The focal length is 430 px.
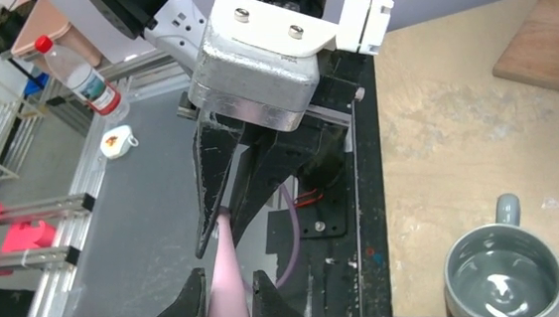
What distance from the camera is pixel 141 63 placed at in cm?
104.6

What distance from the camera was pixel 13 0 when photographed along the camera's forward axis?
1477 millimetres

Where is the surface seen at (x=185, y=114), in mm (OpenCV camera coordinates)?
(-62, -28, 277)

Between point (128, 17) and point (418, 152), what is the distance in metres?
0.412

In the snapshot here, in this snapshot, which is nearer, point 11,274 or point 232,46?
point 232,46

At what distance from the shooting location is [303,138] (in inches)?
8.28

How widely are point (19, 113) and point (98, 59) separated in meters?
2.008

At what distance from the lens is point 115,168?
85.0cm

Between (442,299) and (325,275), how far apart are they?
0.461 feet

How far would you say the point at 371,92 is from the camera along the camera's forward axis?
0.694 meters

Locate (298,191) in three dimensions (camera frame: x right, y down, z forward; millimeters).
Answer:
(26, 48, 641)

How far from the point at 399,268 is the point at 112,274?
0.467m

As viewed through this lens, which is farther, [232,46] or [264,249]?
[264,249]

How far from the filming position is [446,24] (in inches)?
27.68

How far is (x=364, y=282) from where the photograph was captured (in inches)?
21.69

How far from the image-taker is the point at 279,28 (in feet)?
0.500

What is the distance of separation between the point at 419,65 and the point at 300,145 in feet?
1.745

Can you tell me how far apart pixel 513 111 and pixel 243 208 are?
0.472 m

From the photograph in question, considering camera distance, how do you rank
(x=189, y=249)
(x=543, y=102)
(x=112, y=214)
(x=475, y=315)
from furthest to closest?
1. (x=112, y=214)
2. (x=189, y=249)
3. (x=543, y=102)
4. (x=475, y=315)

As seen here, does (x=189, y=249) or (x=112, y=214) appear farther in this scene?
(x=112, y=214)

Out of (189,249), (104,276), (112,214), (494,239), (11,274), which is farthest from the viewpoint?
(11,274)

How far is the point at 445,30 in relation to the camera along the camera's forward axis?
698 millimetres

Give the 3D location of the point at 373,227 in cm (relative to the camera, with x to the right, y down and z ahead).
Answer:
(12.3, 9.1, 58.3)
